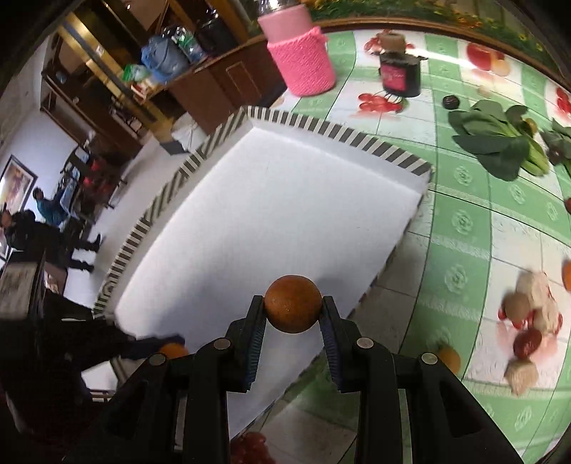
Input: For a two-finger grasp, how wide is the brown fruit seen at (292, 300)?
[A] 15mm
[B] 29mm
Output: B
Input: Tell me how far into the scene the brown fruit seen at (292, 300) sits, measured from the camera.
[A] 53mm
[B] 105mm
Output: B
